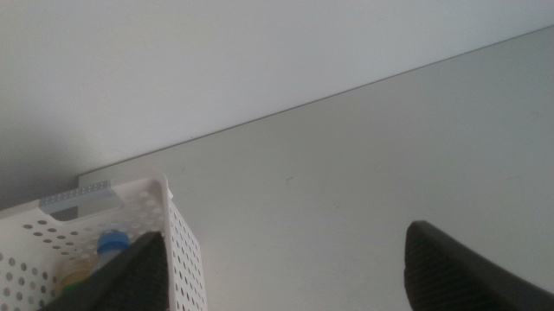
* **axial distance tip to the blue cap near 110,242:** 25.8 cm
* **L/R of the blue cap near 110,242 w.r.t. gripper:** left
